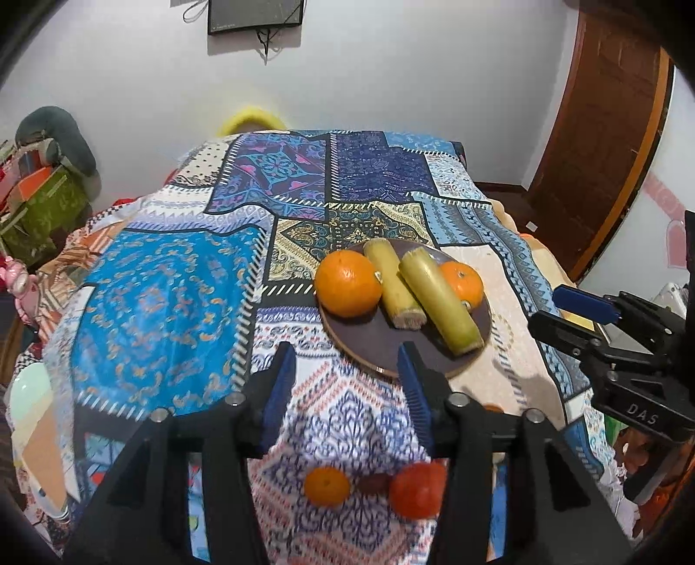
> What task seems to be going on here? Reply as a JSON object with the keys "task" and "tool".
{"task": "picking up fruit and placing it on a plate", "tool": "two-fingered gripper"}
> depth check: the brown date at [375, 483] beyond the dark round plate at [374, 348]? Return a boolean.
False
> Could you estimate how far the red-orange fruit at [416, 488] is from the camera in centimetres? Roughly is fine.
14
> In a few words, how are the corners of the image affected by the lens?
They are darkened.
> How far is the patchwork cloth at [183, 278] from where the picture was taken in centimetres? Roughly is fine.
26
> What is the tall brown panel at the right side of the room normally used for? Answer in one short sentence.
It is a door, used to close off or give access to a room.
